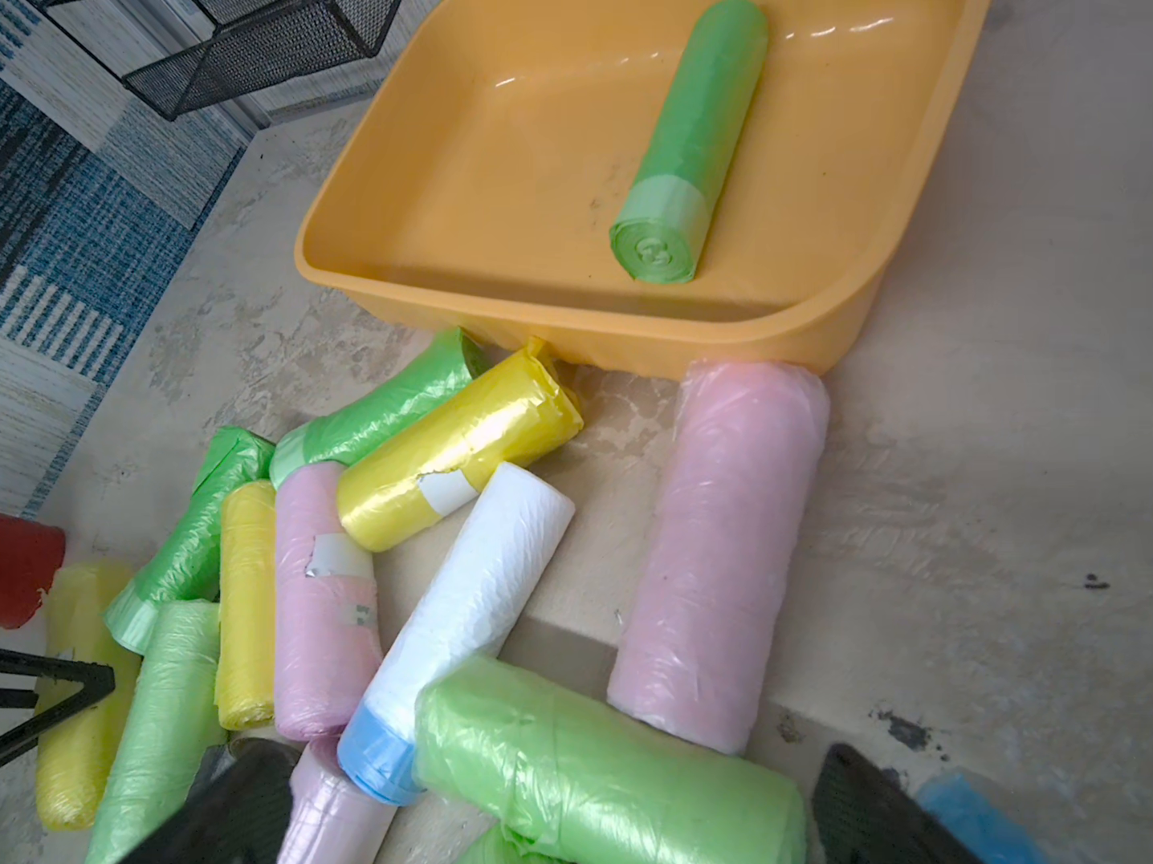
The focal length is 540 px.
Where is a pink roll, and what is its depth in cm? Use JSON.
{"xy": [716, 550], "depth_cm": 19.6}
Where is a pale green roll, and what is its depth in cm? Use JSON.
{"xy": [608, 801], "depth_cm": 17.9}
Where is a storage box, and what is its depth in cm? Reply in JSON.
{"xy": [499, 167], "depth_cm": 39.6}
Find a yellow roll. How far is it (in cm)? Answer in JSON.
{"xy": [82, 600], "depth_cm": 38.5}
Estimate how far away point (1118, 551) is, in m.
0.18
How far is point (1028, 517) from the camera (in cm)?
19.6
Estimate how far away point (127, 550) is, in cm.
45.7
